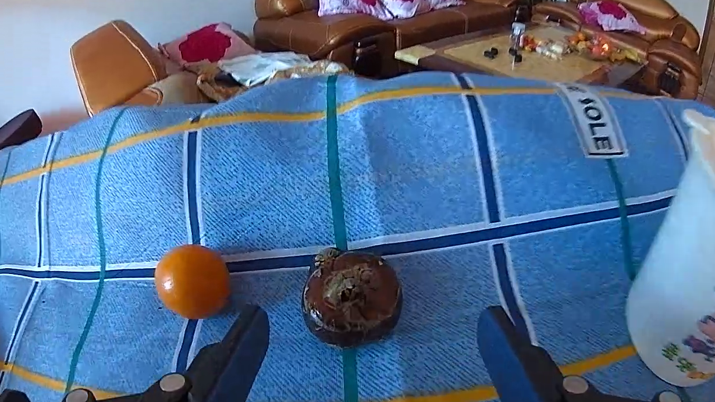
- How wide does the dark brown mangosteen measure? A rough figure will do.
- 0.04 m
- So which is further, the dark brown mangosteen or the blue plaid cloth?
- the blue plaid cloth
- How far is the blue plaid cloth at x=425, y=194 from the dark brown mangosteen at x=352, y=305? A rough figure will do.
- 0.07 m
